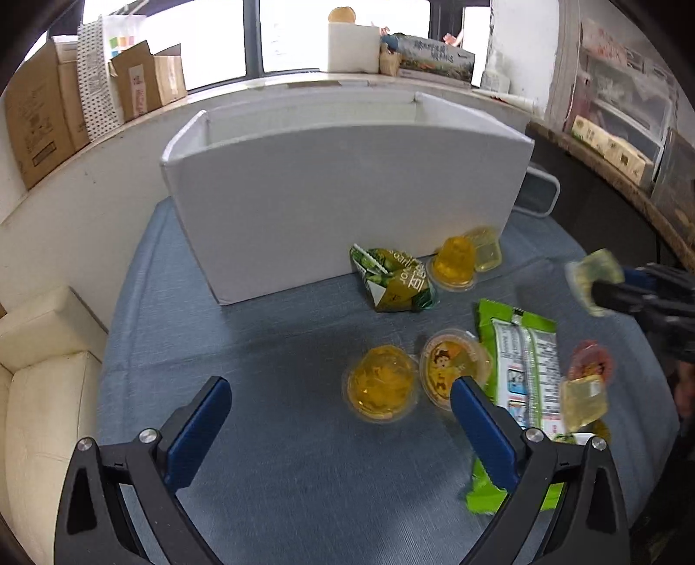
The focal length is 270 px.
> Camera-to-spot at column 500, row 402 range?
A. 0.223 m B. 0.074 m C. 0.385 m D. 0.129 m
D. 0.129 m
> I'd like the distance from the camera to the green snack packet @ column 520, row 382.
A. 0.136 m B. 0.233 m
A. 0.136 m
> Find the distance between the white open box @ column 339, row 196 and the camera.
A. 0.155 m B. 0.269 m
A. 0.155 m
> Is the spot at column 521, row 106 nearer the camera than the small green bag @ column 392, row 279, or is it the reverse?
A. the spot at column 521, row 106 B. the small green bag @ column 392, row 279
B. the small green bag @ column 392, row 279
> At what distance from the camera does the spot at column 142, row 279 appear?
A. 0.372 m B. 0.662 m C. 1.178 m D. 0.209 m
D. 0.209 m
